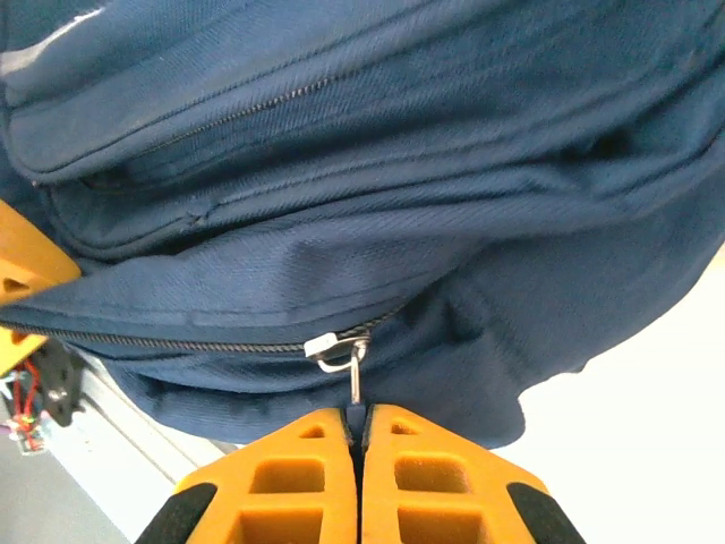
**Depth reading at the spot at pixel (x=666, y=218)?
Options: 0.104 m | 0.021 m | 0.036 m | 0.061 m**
0.104 m

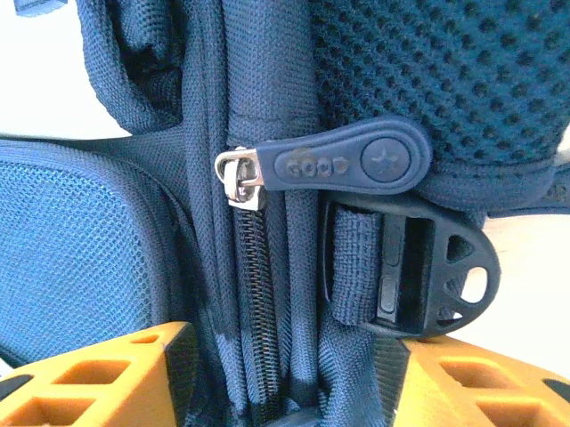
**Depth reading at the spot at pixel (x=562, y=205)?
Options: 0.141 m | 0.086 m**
0.086 m

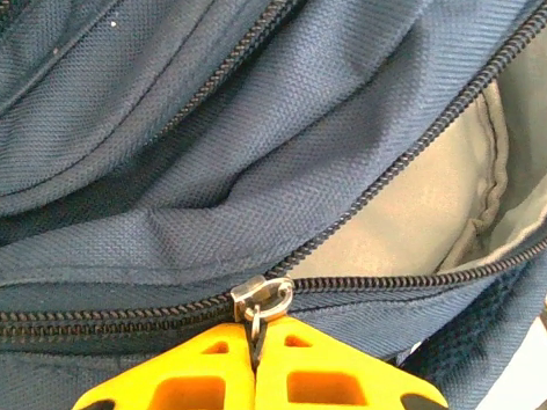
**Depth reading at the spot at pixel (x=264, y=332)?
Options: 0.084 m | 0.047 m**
0.084 m

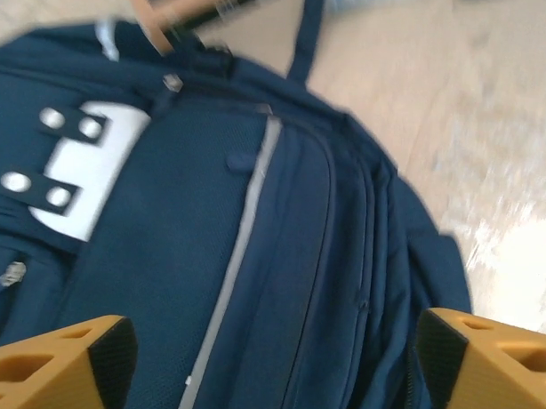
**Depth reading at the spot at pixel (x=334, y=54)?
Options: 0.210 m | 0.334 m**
0.334 m

